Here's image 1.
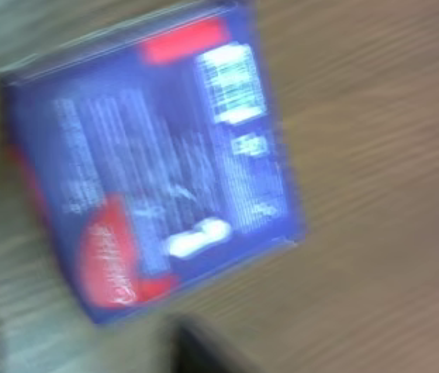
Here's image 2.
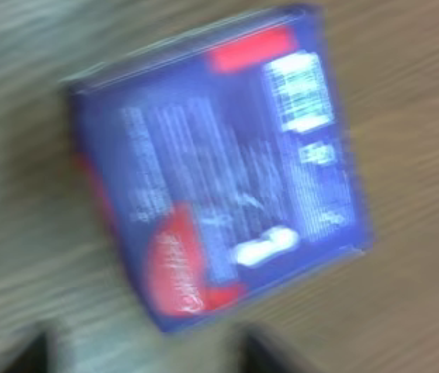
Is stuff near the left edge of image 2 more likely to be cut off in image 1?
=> yes
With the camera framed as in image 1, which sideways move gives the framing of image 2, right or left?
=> left
